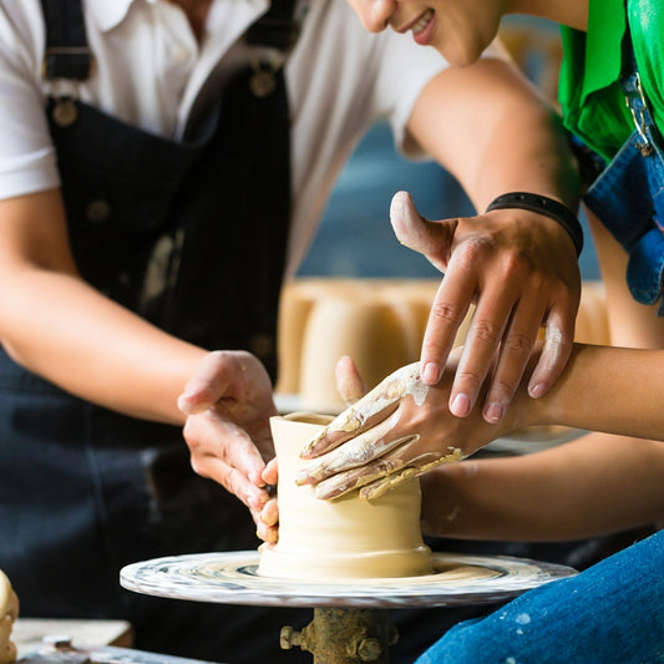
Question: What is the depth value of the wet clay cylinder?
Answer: ~103.7 cm

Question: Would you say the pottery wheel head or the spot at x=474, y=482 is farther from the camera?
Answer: The spot at x=474, y=482

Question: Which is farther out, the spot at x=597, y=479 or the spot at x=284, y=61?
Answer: The spot at x=284, y=61

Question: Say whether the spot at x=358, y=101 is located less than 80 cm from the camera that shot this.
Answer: No

